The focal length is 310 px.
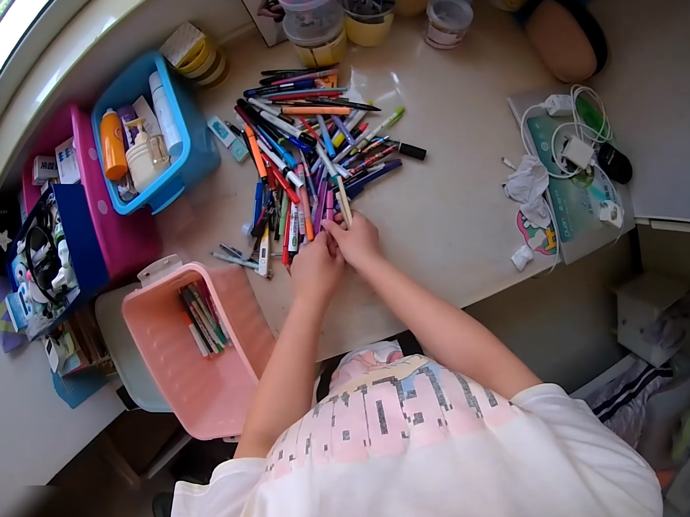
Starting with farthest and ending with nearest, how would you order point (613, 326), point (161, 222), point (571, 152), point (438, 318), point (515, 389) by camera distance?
point (613, 326), point (161, 222), point (571, 152), point (438, 318), point (515, 389)

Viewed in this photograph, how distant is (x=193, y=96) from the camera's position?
0.516 m

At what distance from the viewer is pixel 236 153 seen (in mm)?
540

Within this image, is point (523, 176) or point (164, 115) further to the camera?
point (523, 176)

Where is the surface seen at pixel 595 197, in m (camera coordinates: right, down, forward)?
(0.535, -0.135, 0.489)

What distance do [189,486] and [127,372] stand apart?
49.3 cm

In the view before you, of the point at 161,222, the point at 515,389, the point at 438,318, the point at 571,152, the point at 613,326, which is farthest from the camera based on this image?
the point at 613,326

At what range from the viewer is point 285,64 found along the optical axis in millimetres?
517

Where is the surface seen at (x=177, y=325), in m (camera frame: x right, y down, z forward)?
(-0.344, 0.134, 0.555)

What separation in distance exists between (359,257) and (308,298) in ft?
0.319

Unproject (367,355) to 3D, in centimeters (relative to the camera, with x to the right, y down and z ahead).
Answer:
(3.6, 15.5, 47.3)

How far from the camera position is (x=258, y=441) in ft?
1.025

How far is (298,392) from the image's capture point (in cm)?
37.2

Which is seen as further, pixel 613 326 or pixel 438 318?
pixel 613 326

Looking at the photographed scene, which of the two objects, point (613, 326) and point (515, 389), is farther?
point (613, 326)

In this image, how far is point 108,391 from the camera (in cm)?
67.2

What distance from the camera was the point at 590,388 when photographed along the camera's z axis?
43.23 inches

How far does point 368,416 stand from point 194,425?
1.386 feet

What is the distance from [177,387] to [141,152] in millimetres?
439

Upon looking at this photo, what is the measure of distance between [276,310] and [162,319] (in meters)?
0.236

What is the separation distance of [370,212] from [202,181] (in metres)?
0.348

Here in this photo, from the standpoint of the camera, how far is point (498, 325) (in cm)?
142.1

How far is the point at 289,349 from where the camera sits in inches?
16.20
